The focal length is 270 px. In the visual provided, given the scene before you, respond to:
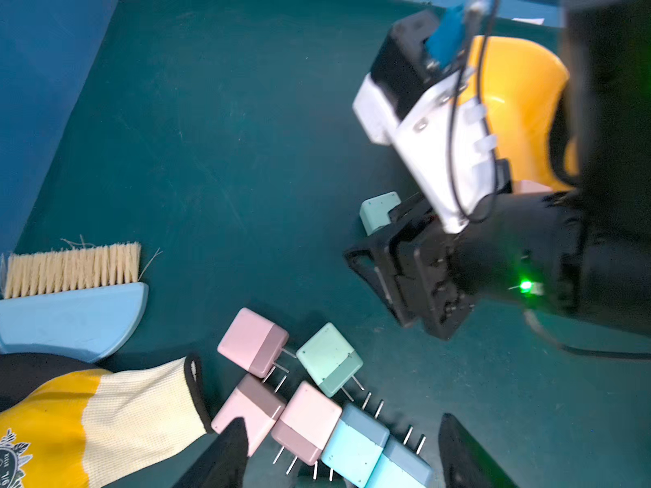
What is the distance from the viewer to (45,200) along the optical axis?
0.949ft

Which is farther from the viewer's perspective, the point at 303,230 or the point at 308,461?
the point at 303,230

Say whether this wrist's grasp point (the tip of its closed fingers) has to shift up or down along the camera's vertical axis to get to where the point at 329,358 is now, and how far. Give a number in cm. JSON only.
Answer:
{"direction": "down", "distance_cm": 3.5}

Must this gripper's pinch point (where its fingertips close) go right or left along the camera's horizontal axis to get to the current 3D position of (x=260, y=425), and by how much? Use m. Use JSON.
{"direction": "left", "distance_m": 0.056}

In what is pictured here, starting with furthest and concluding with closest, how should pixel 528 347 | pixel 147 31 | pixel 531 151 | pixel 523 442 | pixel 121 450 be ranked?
pixel 147 31, pixel 531 151, pixel 528 347, pixel 523 442, pixel 121 450

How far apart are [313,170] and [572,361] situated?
1.056 feet

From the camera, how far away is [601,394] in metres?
0.240

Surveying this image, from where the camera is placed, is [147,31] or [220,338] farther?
[147,31]

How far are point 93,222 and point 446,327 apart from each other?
1.073 feet

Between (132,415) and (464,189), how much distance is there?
10.19 inches

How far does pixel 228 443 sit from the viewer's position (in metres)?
0.077

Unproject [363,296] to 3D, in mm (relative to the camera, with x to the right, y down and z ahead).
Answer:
(38, 49, 265)

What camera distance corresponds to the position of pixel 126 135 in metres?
0.314

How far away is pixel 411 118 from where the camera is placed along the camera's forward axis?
4.65 inches

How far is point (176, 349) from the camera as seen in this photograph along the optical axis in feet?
0.811

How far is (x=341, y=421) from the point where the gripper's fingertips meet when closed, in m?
0.141

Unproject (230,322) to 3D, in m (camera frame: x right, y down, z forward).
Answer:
(-0.087, 0.069, 0.255)

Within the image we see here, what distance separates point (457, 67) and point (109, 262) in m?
0.305

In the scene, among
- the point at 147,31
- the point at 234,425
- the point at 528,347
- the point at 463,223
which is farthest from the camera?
the point at 147,31

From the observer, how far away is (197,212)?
28.8cm

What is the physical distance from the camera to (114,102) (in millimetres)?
327

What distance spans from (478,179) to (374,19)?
0.359 metres

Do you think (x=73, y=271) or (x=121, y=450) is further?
(x=73, y=271)

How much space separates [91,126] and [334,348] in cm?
33.7

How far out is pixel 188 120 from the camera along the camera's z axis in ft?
1.056

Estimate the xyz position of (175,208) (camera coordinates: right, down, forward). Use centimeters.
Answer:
(-15.0, -3.3, 28.9)

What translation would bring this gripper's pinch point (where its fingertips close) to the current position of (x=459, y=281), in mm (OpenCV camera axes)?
(62, -37, 42)
